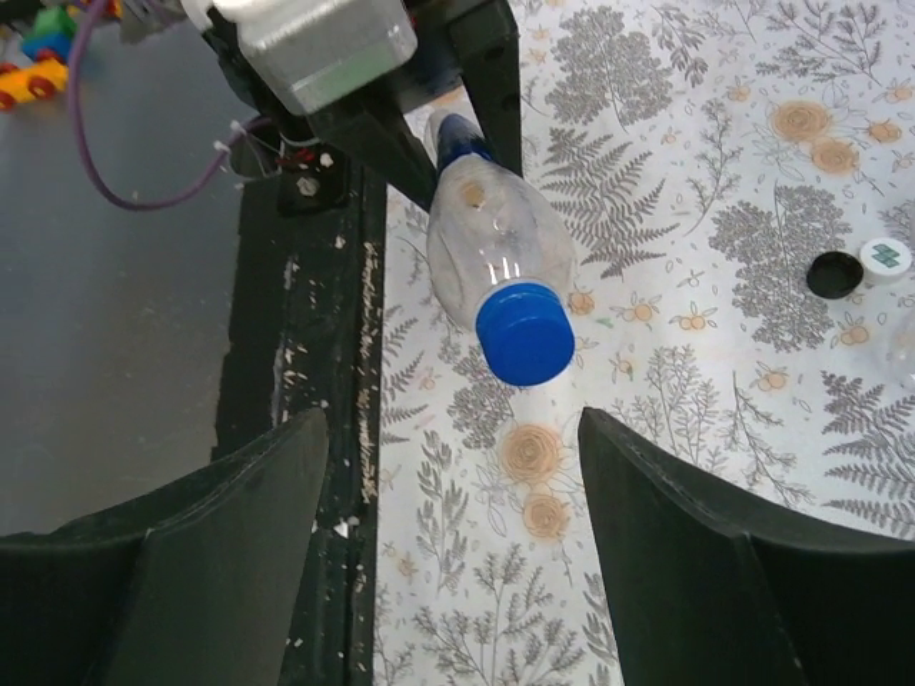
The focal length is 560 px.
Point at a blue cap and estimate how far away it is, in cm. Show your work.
Pixel: (525, 335)
Edges: (506, 287), (544, 382)
Span in pixels = sqrt((544 - 506)**2 + (382 - 287)**2) = 102 px
True span ~ 3.3 cm
Distance = focal length * true span / span in pixels = 560 * 3.3 / 102 = 18.1 cm
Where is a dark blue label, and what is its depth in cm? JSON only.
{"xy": [462, 139], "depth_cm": 26.2}
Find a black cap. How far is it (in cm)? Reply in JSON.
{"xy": [837, 272], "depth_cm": 36.8}
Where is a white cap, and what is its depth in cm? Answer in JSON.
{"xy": [884, 256], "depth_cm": 35.6}
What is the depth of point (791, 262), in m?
0.38
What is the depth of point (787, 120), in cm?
42.6
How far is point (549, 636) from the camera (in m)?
0.33
